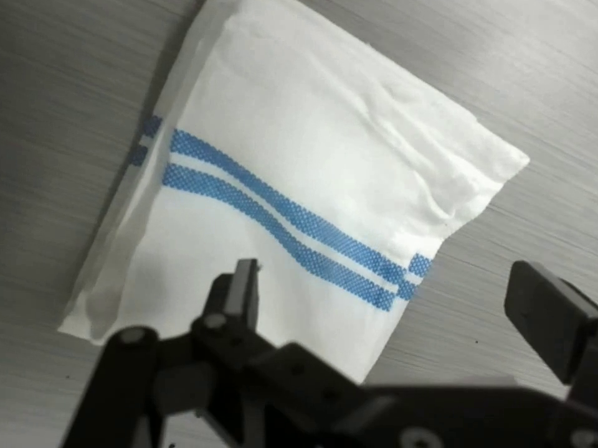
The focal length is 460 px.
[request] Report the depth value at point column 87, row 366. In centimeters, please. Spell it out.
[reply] twenty-three centimetres
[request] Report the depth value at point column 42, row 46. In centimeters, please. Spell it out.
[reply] eighteen centimetres
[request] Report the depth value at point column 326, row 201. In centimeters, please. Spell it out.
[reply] twenty centimetres
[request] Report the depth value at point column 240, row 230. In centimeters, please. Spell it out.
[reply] twenty-one centimetres
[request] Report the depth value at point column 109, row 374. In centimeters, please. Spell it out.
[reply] nine centimetres
